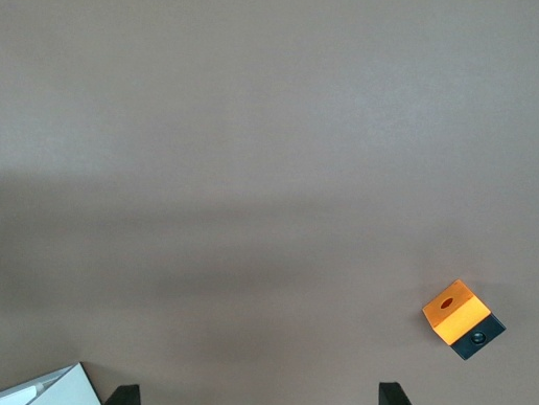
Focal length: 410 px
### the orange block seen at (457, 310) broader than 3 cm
yes

